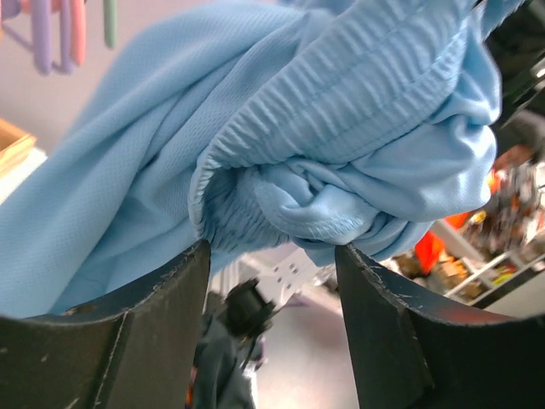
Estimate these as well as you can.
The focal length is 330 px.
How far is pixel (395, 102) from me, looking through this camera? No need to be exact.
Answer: approximately 0.11 metres
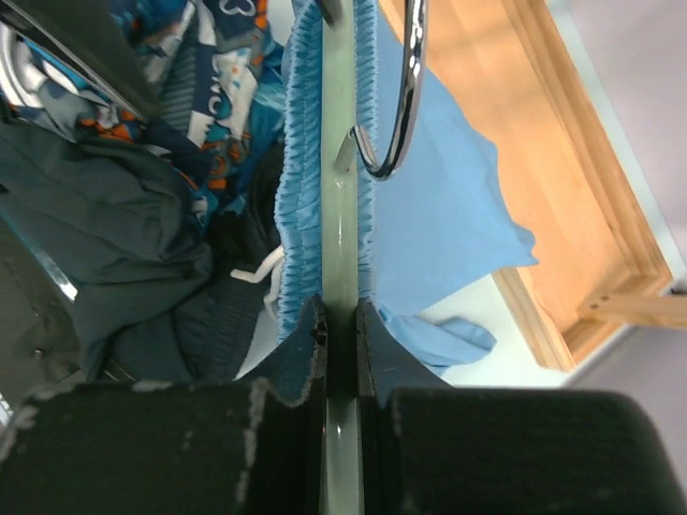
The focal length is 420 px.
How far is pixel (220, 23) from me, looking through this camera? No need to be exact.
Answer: approximately 0.34 metres
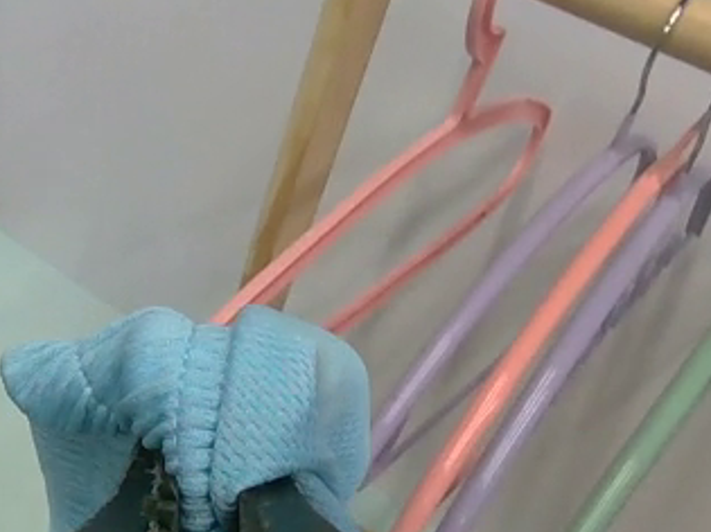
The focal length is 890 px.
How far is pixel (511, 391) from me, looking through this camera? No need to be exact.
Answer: approximately 0.36 metres
